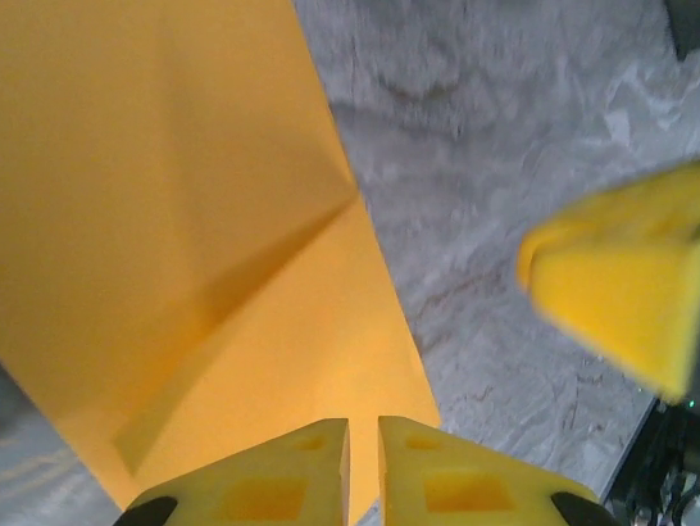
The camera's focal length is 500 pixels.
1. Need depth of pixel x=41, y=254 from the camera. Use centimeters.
10.1
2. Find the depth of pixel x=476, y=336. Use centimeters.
20.4
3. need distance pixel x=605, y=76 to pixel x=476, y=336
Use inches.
6.3
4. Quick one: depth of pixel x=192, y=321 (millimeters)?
123
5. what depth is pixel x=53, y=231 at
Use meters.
0.101
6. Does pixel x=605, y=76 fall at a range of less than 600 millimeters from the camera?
yes
